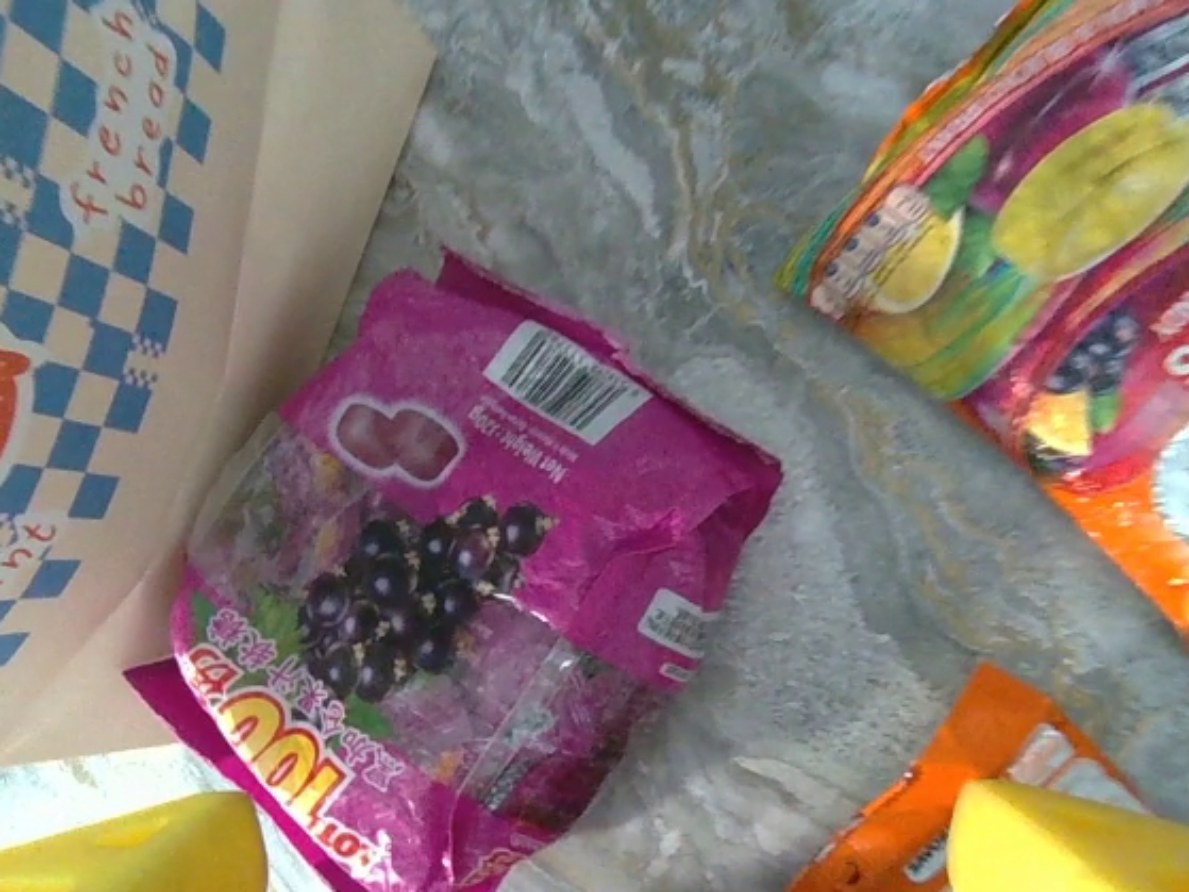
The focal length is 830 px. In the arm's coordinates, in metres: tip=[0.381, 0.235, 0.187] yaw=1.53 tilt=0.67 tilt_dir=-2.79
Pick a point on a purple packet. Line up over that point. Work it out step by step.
Purple packet: at (471, 641)
Going straight down, the gripper lands at: (766, 716)
Error right in the picture ~ -0.068 m
Error up in the picture ~ 0.023 m
Picture right, in the arm's axes = (cos(yaw), sin(yaw)) = (cos(1.53), sin(1.53)) = (0.041, 0.999)
Picture up, in the arm's axes = (-sin(yaw), cos(yaw)) = (-0.999, 0.041)
Move = error right * picture right + error up * picture up = -0.068 * (0.041, 0.999) + 0.023 * (-0.999, 0.041) = (-0.026, -0.067) m
New position = tip + move = (0.381, 0.235) + (-0.026, -0.067) = (0.355, 0.168) m
Length of the move = sqrt((-0.026)**2 + (-0.067)**2) = 0.072 m
Already lined up (within 0.02 m)? 0.072 >= 0.02, so no
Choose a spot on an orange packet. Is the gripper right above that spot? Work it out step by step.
Orange packet: at (1064, 256)
Going straight down, the gripper lands at: (766, 716)
Error right in the picture ~ 0.085 m
Error up in the picture ~ 0.115 m
Picture right, in the arm's axes = (cos(yaw), sin(yaw)) = (cos(1.53), sin(1.53)) = (0.041, 0.999)
Picture up, in the arm's axes = (-sin(yaw), cos(yaw)) = (-0.999, 0.041)
Move = error right * picture right + error up * picture up = 0.085 * (0.041, 0.999) + 0.115 * (-0.999, 0.041) = (-0.111, 0.090) m
New position = tip + move = (0.381, 0.235) + (-0.111, 0.090) = (0.270, 0.325) m
Length of the move = sqrt((-0.111)**2 + 0.090**2) = 0.143 m
Lined up (within 0.02 m)? 0.143 >= 0.02, so no
